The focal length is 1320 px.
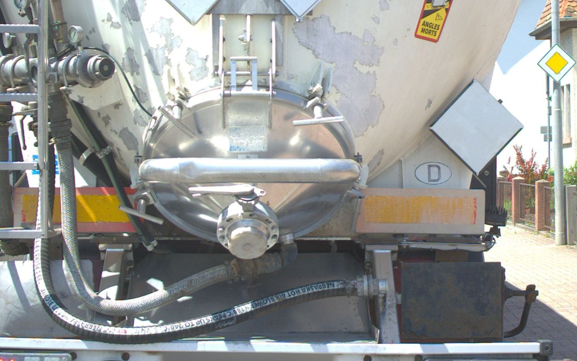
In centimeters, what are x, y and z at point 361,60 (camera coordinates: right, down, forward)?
(28, -46, 511)

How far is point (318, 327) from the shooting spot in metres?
5.58

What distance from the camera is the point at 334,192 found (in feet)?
16.0

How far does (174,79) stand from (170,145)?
43cm

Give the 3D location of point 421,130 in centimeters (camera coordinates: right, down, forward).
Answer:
(56, -21, 556)

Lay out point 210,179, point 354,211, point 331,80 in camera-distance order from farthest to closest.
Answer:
point 354,211 > point 331,80 > point 210,179

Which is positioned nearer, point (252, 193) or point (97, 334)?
point (252, 193)

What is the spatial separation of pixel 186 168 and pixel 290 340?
79 cm

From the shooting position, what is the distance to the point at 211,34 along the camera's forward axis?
16.5ft

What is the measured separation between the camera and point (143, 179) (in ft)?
17.9

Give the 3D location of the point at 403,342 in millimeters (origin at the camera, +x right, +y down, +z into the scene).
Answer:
(474, 665, 5474)

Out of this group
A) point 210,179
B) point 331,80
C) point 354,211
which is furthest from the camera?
point 354,211

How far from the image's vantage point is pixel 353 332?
18.2 ft

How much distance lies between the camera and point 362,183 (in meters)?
4.79

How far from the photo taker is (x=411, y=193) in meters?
5.81

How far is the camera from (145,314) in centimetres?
518

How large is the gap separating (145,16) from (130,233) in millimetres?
1066

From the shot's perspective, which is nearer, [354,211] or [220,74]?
[220,74]

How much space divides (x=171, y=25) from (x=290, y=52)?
47 cm

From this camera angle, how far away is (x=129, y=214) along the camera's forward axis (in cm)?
570

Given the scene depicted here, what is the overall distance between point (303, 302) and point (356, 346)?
52 centimetres

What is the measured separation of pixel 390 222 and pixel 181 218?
2.97 feet

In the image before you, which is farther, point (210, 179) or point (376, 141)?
point (376, 141)
